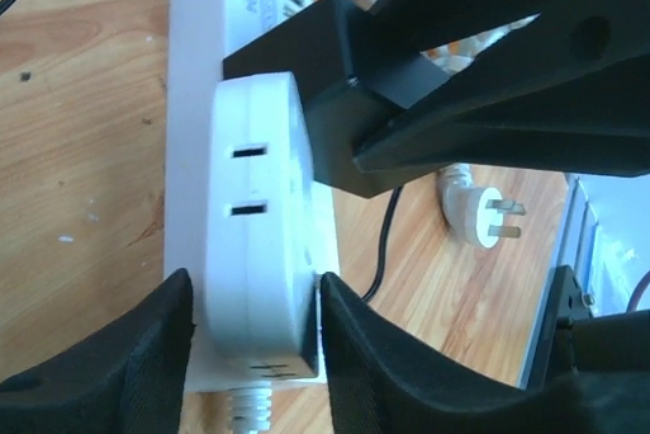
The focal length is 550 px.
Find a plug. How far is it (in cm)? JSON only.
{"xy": [477, 208], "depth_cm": 30.4}
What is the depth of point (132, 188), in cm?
16.9
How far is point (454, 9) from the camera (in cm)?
15.7
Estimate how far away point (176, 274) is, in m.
0.14
